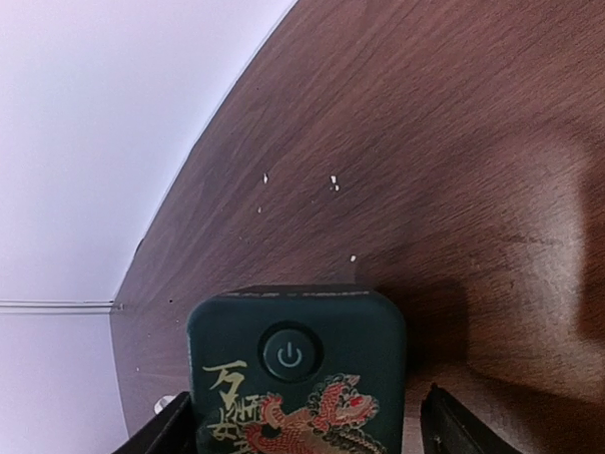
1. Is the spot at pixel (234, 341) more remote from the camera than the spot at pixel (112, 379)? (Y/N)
N.
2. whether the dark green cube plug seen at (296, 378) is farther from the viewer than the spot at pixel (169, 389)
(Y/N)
N.
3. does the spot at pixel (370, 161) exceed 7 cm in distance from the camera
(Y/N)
Y.
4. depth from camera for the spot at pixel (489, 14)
9.4 cm.
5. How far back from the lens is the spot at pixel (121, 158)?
32.6 cm.
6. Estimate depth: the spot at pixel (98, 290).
69.9 cm.
